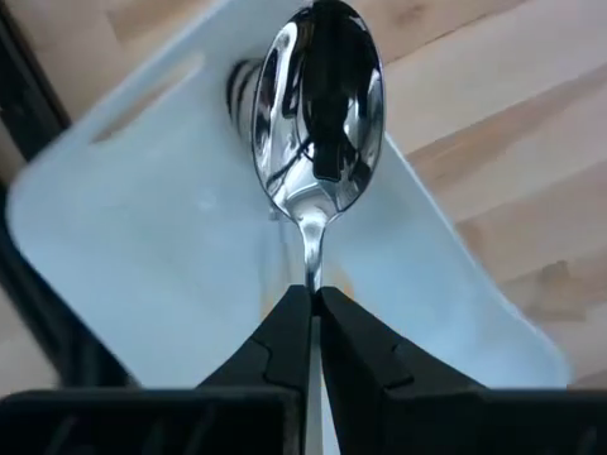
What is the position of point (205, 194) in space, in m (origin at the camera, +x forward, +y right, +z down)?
(0.230, -0.056, -0.019)

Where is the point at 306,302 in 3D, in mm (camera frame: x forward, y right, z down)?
(93, 0, 17)

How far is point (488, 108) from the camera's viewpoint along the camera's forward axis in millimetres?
226

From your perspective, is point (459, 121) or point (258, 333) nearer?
point (258, 333)

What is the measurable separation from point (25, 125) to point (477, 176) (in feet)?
0.797

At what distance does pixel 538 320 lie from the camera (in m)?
0.262

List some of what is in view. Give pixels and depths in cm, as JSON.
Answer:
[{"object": "white bin", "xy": [135, 240], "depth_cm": 22.8}]

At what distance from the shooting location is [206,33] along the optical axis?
0.210 meters

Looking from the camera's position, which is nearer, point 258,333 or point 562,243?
point 258,333

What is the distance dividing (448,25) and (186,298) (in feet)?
0.669

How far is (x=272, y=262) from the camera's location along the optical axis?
9.44 inches

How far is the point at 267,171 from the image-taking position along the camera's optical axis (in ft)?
0.366

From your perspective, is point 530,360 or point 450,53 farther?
point 530,360

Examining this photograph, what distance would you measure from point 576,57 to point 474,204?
0.292ft

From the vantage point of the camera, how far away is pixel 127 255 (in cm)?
21.4

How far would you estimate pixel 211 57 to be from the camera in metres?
0.213

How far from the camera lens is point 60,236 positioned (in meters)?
0.169

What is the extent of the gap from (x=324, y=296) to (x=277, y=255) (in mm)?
144
